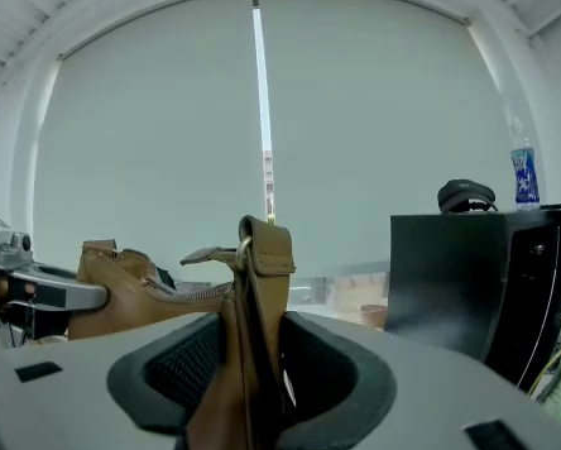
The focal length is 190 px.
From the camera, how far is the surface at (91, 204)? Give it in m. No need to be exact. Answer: 0.79
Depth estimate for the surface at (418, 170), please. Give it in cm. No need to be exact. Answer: 81
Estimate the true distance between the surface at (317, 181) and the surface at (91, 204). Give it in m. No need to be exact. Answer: 1.24
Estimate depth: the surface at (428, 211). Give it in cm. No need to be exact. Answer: 82
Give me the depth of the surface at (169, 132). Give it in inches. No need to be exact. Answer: 31
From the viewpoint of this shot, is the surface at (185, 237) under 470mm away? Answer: no
